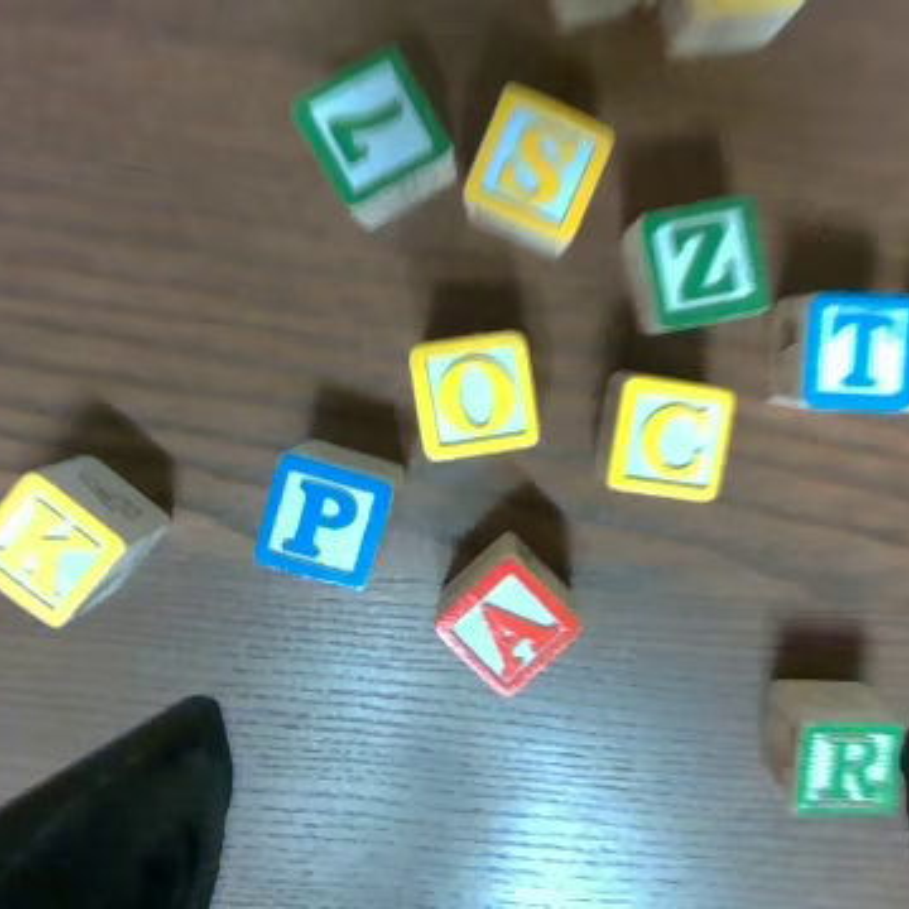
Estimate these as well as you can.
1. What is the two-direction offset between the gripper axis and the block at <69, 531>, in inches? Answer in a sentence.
To line the gripper up with the block at <69, 531> in its own frame, it should move 4.9 in left and 1.4 in down.
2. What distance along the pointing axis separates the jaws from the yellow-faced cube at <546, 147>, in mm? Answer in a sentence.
Counting only the direction the gripper points, the yellow-faced cube at <546, 147> is ahead of the jaw tips by 146 mm.
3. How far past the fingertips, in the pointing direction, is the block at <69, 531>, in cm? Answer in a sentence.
Projected onto the approach axis, the distance from the fingertips to the block at <69, 531> comes to 10.6 cm.
